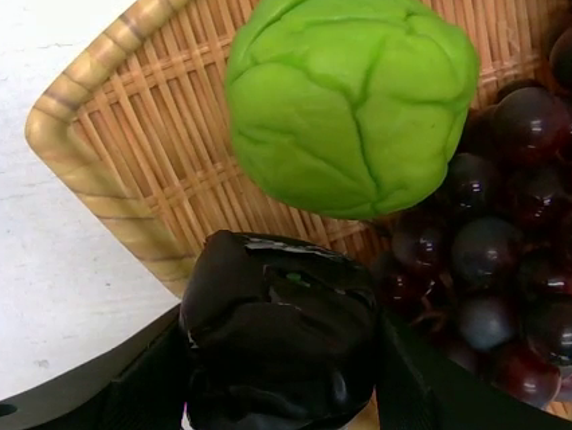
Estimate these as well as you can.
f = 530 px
pixel column 188, row 327 further than 280 mm from cam
a: No
b: Yes

a

Need depth of pixel column 179, row 128 from the camera.
a: 177 mm
b: 50 mm
c: 116 mm
d: 76 mm

a

Find the distance between pixel column 535, row 370 and the camera.
a: 91 mm
b: 141 mm

b

What depth does the camera see pixel column 555, row 125 at?
a: 72 mm
b: 275 mm
c: 140 mm
d: 538 mm

c

What's the as-the-crow-flies distance from pixel column 535, row 370 to pixel column 159, row 387?
a: 47 mm
b: 101 mm
c: 10 mm
d: 21 mm

b

